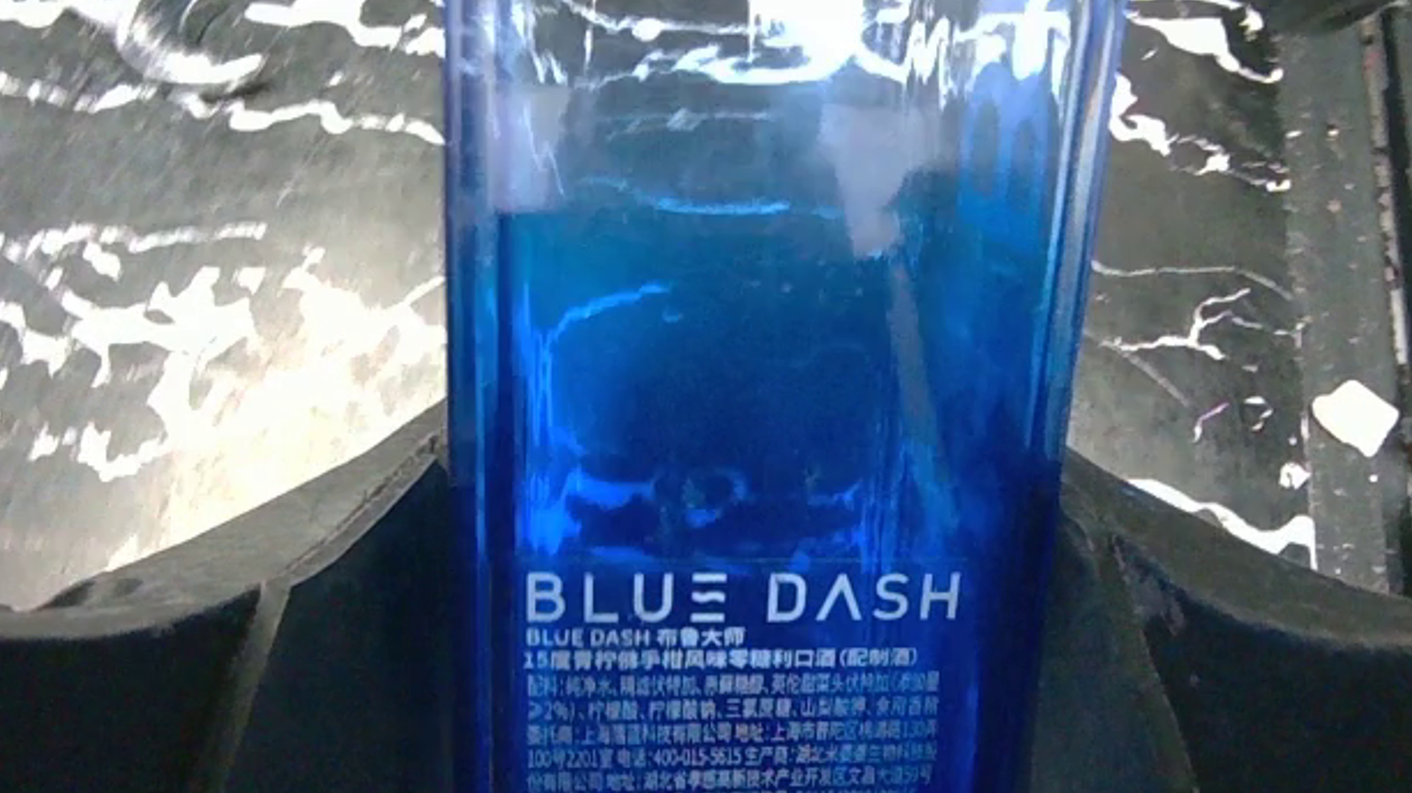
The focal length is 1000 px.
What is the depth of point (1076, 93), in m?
0.087
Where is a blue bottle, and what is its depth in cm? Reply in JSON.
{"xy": [787, 1], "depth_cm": 8.4}
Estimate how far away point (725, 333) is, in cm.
8.8
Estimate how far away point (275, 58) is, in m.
0.273
